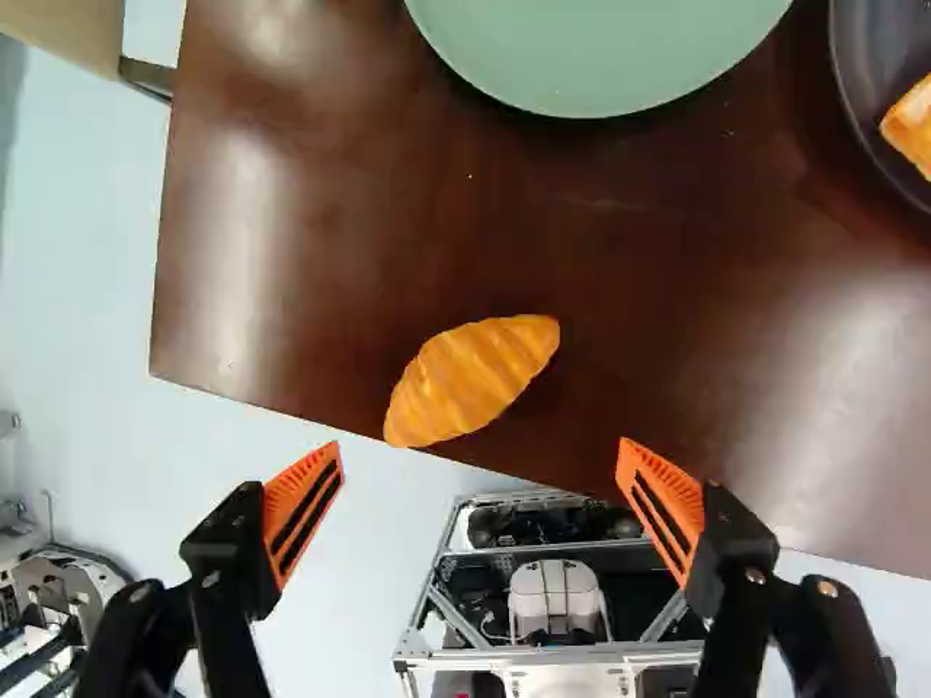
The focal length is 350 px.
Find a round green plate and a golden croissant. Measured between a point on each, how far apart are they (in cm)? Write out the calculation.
Round green plate: pixel (576, 58), depth ≈ 22.0 cm
Golden croissant: pixel (470, 370), depth ≈ 21.7 cm
Gap in the image plane ≈ 20.9 cm
Depth gap = 22.0 - 21.7 = 0.3 cm
Total distance = √(gap in the image plane² + depth gap²) = √(20.9² + 0.3²) = 20.9 cm
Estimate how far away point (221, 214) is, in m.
0.27
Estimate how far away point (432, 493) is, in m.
1.07
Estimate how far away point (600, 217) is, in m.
0.24
